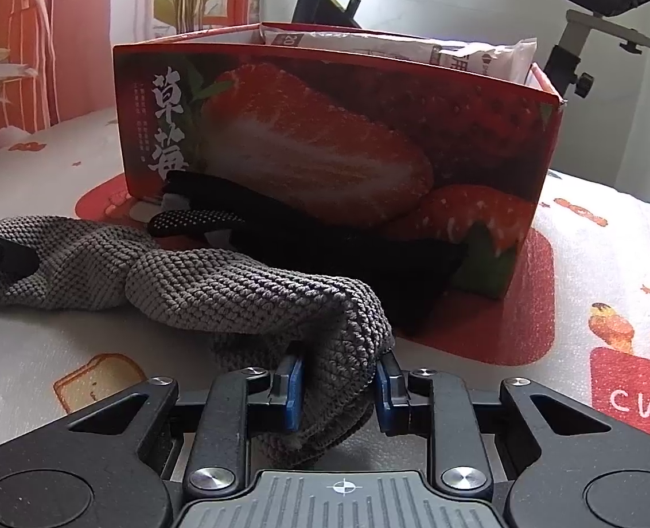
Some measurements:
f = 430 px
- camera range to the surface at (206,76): 24.4 cm
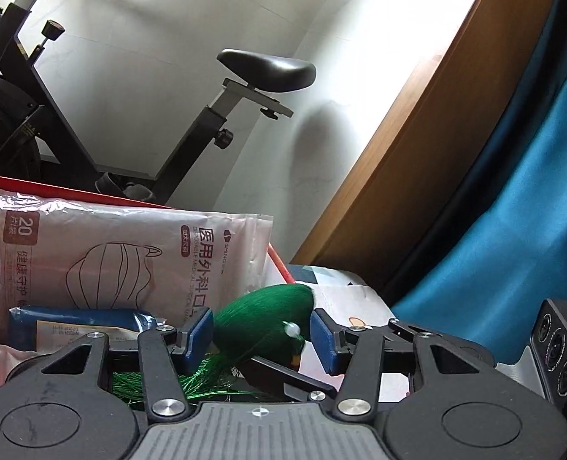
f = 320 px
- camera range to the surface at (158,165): 100.3 cm
